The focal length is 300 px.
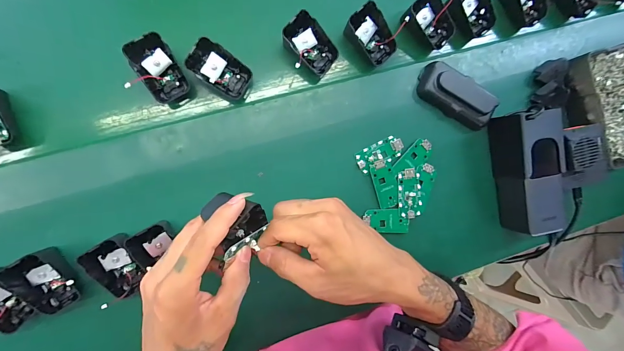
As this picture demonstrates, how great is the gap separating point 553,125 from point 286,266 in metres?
0.37

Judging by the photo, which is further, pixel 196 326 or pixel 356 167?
pixel 356 167

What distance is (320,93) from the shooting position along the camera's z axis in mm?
375

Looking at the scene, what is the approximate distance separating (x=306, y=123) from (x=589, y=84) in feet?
1.24

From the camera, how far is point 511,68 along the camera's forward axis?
41.9cm

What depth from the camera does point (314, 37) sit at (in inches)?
14.47

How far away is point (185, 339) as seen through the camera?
0.21m

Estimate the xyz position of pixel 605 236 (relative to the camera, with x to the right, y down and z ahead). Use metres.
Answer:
(0.541, 0.112, 0.545)

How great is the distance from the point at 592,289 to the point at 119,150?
0.86 meters

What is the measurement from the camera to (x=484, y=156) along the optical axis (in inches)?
16.12

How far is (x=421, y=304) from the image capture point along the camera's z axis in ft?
0.81

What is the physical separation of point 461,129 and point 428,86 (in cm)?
7.5

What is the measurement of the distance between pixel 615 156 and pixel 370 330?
420 millimetres

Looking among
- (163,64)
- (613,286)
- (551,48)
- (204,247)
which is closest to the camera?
(204,247)

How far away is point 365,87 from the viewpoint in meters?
0.39

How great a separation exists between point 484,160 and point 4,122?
1.911ft

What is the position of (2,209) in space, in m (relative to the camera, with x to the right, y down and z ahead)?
(-0.340, 0.038, 0.324)

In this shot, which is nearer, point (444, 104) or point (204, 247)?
point (204, 247)

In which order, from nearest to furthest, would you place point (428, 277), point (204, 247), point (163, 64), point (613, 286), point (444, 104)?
1. point (204, 247)
2. point (428, 277)
3. point (163, 64)
4. point (444, 104)
5. point (613, 286)

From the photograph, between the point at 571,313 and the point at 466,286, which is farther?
the point at 466,286

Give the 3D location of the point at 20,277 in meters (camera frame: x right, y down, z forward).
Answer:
(-0.298, 0.105, 0.302)

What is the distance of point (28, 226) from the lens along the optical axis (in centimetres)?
34.5

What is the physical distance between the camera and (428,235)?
1.333 feet
